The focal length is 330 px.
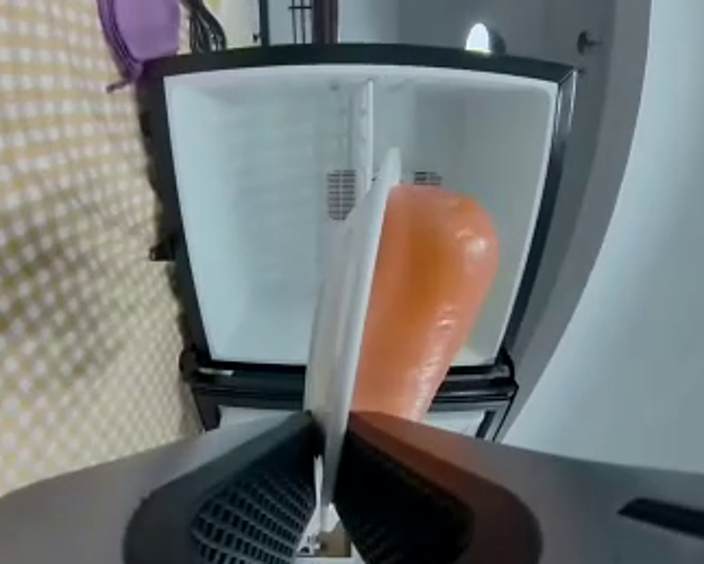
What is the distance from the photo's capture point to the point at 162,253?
0.34m

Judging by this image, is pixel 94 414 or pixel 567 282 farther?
pixel 567 282

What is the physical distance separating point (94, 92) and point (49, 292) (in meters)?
0.17

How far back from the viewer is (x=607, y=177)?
1108mm

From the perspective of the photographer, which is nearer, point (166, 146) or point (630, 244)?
point (166, 146)

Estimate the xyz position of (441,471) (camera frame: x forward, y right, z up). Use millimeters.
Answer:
(66, 19, -41)

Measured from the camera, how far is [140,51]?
236 millimetres

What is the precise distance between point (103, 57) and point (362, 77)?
242mm

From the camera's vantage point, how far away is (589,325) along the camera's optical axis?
144.3 cm

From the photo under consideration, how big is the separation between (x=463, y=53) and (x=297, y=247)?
0.39m

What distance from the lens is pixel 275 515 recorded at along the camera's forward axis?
0.267ft

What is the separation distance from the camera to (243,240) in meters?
0.52

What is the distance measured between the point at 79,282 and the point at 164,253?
0.12 m

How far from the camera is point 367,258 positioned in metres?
0.09

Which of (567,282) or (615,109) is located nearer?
(615,109)

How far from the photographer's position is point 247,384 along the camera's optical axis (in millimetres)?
413

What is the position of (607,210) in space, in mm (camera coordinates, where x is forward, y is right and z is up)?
(1140, 1035, 268)
